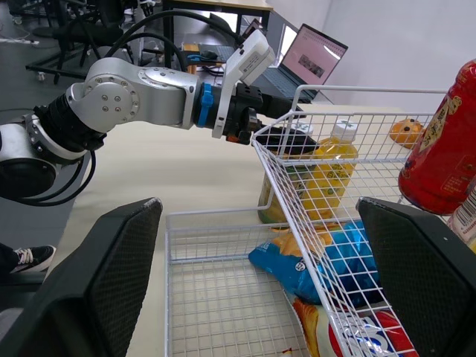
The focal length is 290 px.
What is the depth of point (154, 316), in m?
0.297
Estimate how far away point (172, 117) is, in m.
0.319
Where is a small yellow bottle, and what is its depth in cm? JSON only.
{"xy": [329, 181], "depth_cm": 36.0}
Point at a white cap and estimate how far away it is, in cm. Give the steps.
Location: (344, 130)
Endpoints: (333, 127), (355, 133)
Size in the image = sqrt((355 - 333)^2 + (133 - 127)^2) = 23 px
Actual size: about 2.6 cm
Depth = focal length * actual size / size in the image = 290 * 2.6 / 23 = 32.8 cm
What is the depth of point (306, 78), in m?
1.160
